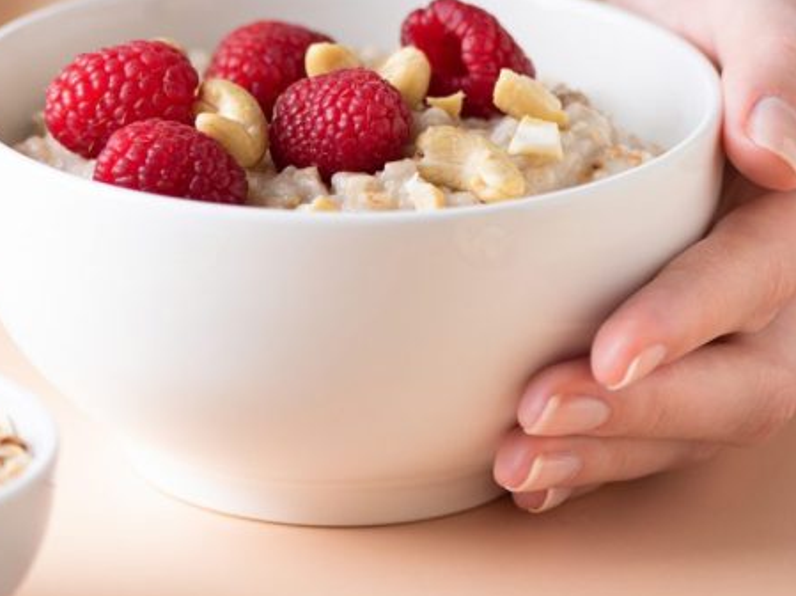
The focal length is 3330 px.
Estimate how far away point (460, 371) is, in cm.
61.4
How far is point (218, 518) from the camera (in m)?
0.654
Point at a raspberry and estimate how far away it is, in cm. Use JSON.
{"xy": [119, 93], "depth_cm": 65.5}
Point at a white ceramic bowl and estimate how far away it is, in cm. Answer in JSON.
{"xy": [319, 295], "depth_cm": 60.2}
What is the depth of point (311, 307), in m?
0.603
